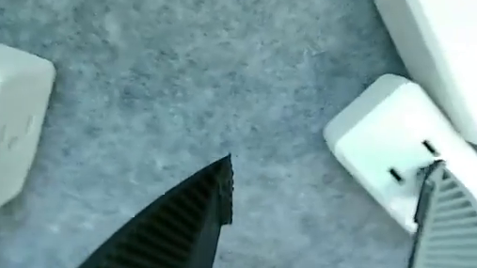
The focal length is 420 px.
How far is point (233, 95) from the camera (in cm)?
13.6
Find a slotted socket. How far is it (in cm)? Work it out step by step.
Position in the image: (387, 144)
Edges: (371, 197), (452, 128)
Size in the image = sqrt((452 - 371)^2 + (197 - 128)^2) = 106 px
Real size ≈ 3.1 cm
Distance from the camera = focal length * real size / size in the image = 420 * 3.1 / 106 = 12.3 cm
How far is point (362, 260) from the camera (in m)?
0.146
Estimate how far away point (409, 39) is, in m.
0.121
